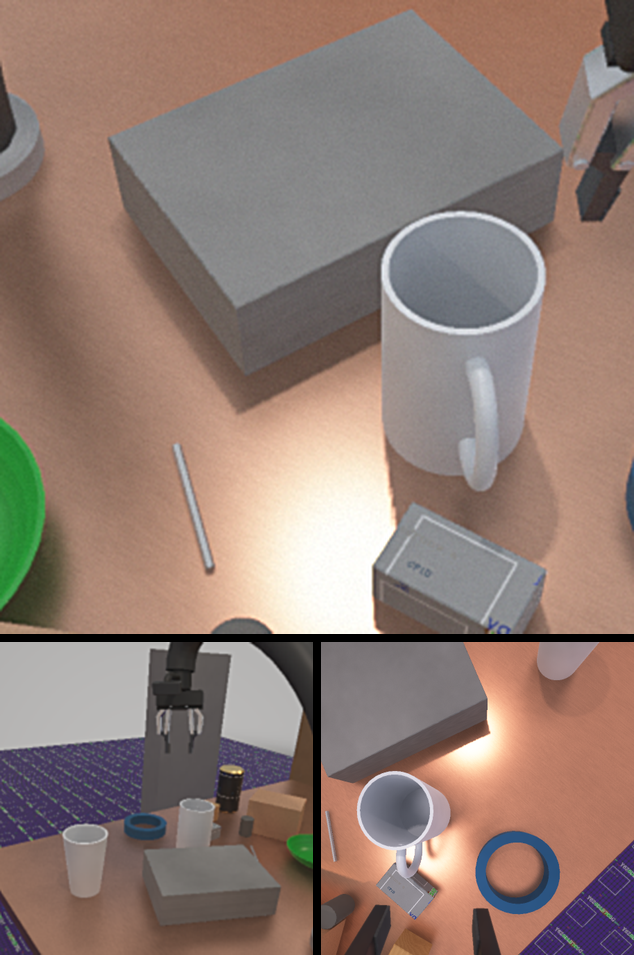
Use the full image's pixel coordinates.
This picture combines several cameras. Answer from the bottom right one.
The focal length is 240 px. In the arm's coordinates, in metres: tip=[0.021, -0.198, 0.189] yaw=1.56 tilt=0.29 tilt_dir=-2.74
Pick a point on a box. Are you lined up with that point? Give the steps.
Box: at (407, 891)
Where the gripper would land: (463, 856)
Gap right in the image: about -0.067 m
Gap up in the image: about -0.045 m
Image right, in the arm's axes = (cos(yaw), sin(yaw)) = (cos(1.56), sin(1.56)) = (0.011, 1.000)
Image up, in the arm's axes = (-sin(yaw), cos(yaw)) = (-1.000, 0.011)
Move = gap right * image right + gap up * image up = -0.067 * (0.011, 1.000) + (-0.045) * (-1.000, 0.011) = (0.044, -0.067) m
Goal = tip + move = (0.021, -0.198) + (0.044, -0.067) = (0.065, -0.265) m
Length of the move = sqrt(0.044^2 + (-0.067)^2) = 0.080 m
Lined up (within 0.02 m)? 0.080 >= 0.02, so no
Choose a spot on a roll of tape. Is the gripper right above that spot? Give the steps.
Roll of tape: at (531, 898)
Where the gripper would land: (463, 856)
Gap right in the image: about 0.088 m
Gap up in the image: about -0.045 m
Image right, in the arm's axes = (cos(yaw), sin(yaw)) = (cos(1.56), sin(1.56)) = (0.011, 1.000)
Image up, in the arm's axes = (-sin(yaw), cos(yaw)) = (-1.000, 0.011)
Move = gap right * image right + gap up * image up = 0.088 * (0.011, 1.000) + (-0.045) * (-1.000, 0.011) = (0.046, 0.088) m
Goal = tip + move = (0.021, -0.198) + (0.046, 0.088) = (0.067, -0.110) m
Length of the move = sqrt(0.046^2 + 0.088^2) = 0.099 m
Lined up (within 0.02 m)? 0.099 >= 0.02, so no
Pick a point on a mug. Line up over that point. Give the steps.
Mug: at (401, 815)
Where the gripper would land: (463, 856)
Gap right in the image: about -0.087 m
Gap up in the image: about 0.050 m
Image right, in the arm's axes = (cos(yaw), sin(yaw)) = (cos(1.56), sin(1.56)) = (0.011, 1.000)
Image up, in the arm's axes = (-sin(yaw), cos(yaw)) = (-1.000, 0.011)
Move = gap right * image right + gap up * image up = -0.087 * (0.011, 1.000) + 0.050 * (-1.000, 0.011) = (-0.051, -0.086) m
Goal = tip + move = (0.021, -0.198) + (-0.051, -0.086) = (-0.030, -0.284) m
Length of the move = sqrt((-0.051)^2 + (-0.086)^2) = 0.100 m
Lined up before moving (within 0.02 m)? 0.100 >= 0.02, so no
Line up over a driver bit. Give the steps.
Driver bit: at (331, 835)
Where the gripper would land: (463, 856)
Gap right in the image: about -0.188 m
Gap up in the image: about 0.018 m
Image right, in the arm's axes = (cos(yaw), sin(yaw)) = (cos(1.56), sin(1.56)) = (0.011, 1.000)
Image up, in the arm's axes = (-sin(yaw), cos(yaw)) = (-1.000, 0.011)
Move = gap right * image right + gap up * image up = -0.188 * (0.011, 1.000) + 0.018 * (-1.000, 0.011) = (-0.020, -0.188) m
Goal = tip + move = (0.021, -0.198) + (-0.020, -0.188) = (0.001, -0.386) m
Length of the move = sqrt((-0.020)^2 + (-0.188)^2) = 0.189 m
Lined up before moving (within 0.02 m)? 0.189 >= 0.02, so no
